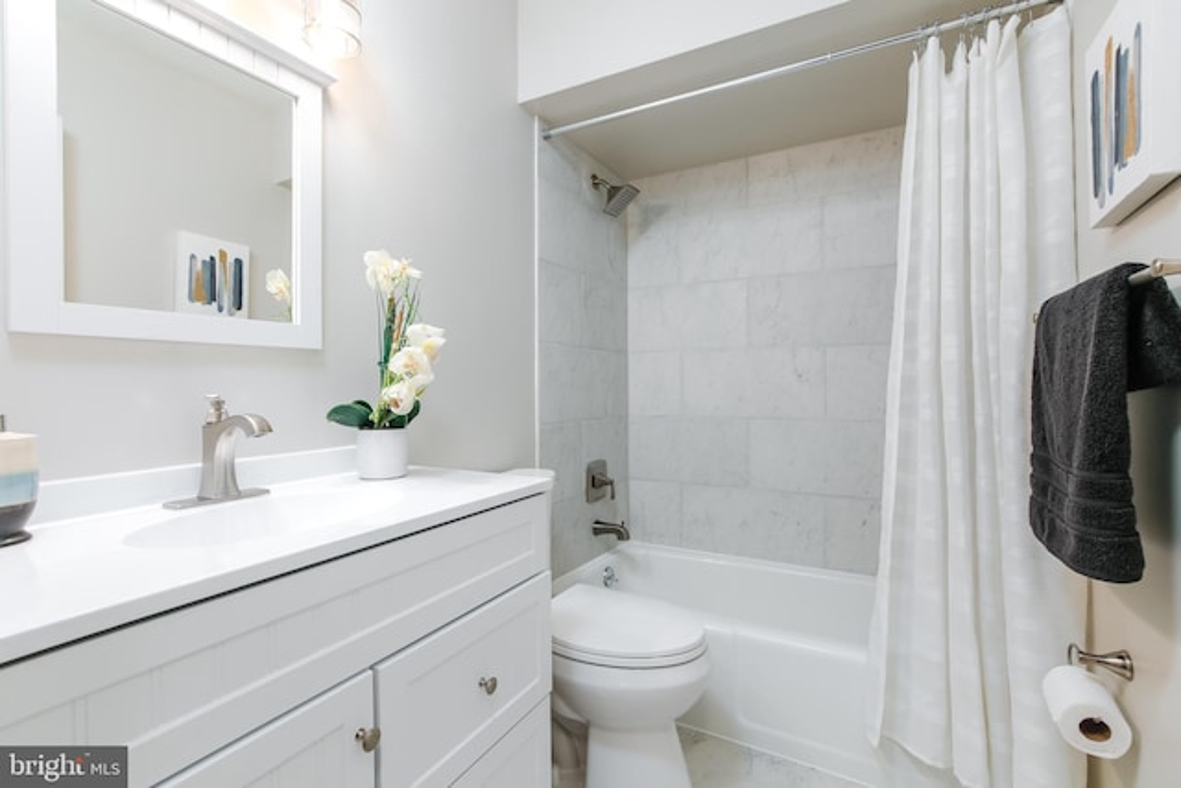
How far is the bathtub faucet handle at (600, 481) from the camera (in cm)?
231.6
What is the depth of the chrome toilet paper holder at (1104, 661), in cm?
91.7
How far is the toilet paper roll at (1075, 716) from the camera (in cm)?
91.9
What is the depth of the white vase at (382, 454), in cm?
120.7
